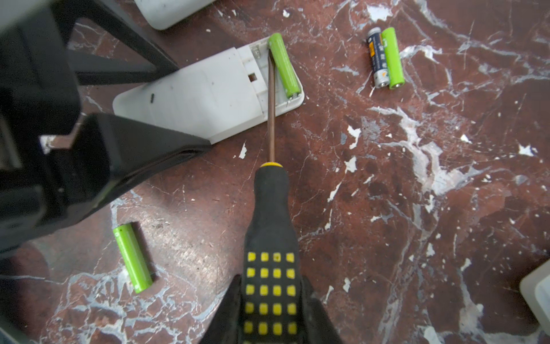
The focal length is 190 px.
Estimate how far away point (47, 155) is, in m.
0.065
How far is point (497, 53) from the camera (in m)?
0.162
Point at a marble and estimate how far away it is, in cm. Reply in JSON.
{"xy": [419, 202], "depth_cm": 14.8}
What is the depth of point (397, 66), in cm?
14.8
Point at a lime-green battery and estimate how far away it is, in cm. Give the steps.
Position in the image: (132, 256)
Edge pixels: (121, 225), (145, 289)
Size in the image = √((145 - 121)² + (289 - 225)²) = 68 px
Physical size ≈ 4.3 cm
Depth = focal length · physical size / size in the image = 190 · 4.3 / 68 = 12.0 cm
